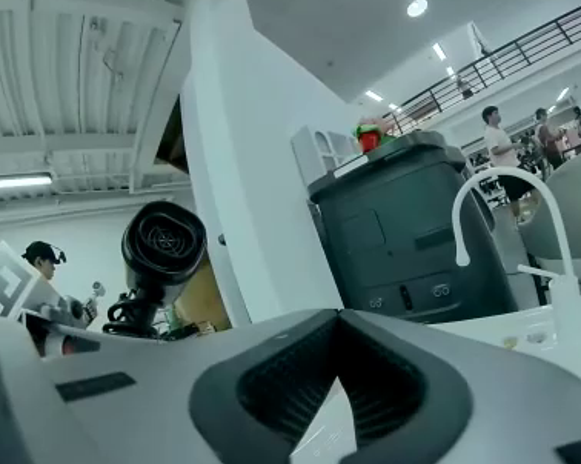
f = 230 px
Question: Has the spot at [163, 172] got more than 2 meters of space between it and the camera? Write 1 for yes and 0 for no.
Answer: 1

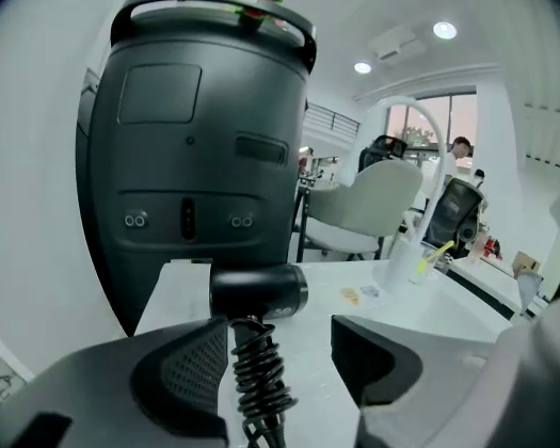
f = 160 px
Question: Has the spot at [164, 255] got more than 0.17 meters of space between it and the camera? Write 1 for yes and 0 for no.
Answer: 1

